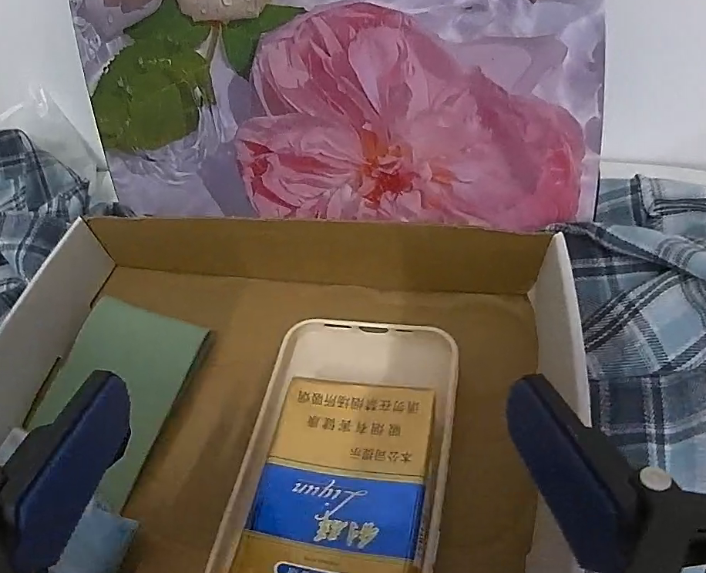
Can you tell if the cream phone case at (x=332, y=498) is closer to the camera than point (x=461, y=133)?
yes
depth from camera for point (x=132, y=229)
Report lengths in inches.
8.7
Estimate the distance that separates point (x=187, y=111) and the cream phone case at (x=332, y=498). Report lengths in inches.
8.2
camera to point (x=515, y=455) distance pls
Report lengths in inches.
6.2
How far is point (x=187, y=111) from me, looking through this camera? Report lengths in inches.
9.3
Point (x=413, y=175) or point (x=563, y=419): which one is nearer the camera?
point (x=563, y=419)
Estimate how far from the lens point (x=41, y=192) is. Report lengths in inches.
11.4
